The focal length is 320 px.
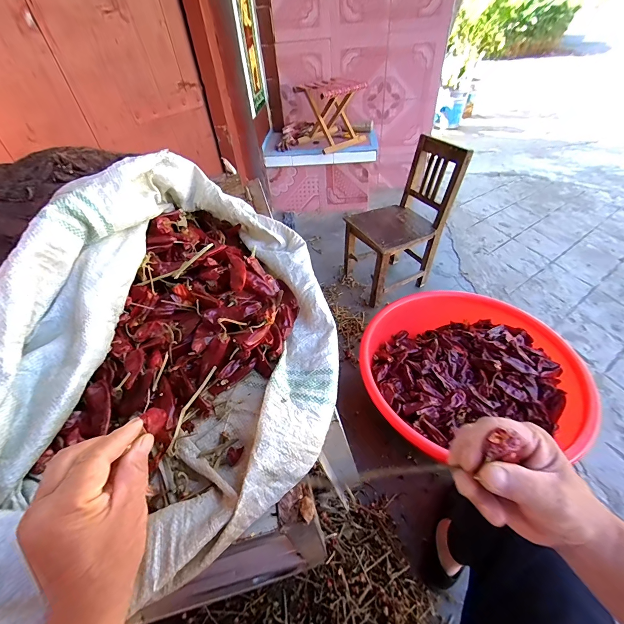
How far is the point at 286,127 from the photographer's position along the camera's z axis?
164.0 cm

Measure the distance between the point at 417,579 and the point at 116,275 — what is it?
32.89 inches

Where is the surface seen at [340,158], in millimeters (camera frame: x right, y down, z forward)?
(133, -736, 1518)

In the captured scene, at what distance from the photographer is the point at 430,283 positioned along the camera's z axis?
137.3cm

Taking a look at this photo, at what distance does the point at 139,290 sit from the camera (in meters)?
0.472

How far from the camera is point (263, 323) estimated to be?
1.533ft

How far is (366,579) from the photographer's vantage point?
673mm

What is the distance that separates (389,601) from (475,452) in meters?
0.633

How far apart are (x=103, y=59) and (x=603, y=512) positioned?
59.13 inches

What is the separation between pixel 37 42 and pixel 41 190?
744 millimetres

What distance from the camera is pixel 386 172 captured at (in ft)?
5.728

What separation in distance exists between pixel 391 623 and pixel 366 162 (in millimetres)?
1589

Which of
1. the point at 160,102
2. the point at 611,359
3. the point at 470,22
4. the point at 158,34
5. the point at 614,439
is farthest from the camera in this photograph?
the point at 470,22

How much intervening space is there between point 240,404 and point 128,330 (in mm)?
210

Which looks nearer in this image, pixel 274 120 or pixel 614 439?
pixel 614 439

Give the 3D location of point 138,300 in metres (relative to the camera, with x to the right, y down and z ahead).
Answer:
(-0.264, -0.018, 0.478)

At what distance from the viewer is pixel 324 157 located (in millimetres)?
1545

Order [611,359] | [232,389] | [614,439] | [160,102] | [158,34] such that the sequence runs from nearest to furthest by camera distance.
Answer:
[232,389]
[614,439]
[611,359]
[158,34]
[160,102]

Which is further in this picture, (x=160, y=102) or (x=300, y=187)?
(x=300, y=187)

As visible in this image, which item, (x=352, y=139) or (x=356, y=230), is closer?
(x=356, y=230)

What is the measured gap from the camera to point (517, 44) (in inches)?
66.21

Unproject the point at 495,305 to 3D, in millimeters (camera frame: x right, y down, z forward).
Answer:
(562, -20, 980)

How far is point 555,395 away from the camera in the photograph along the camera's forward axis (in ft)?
2.606
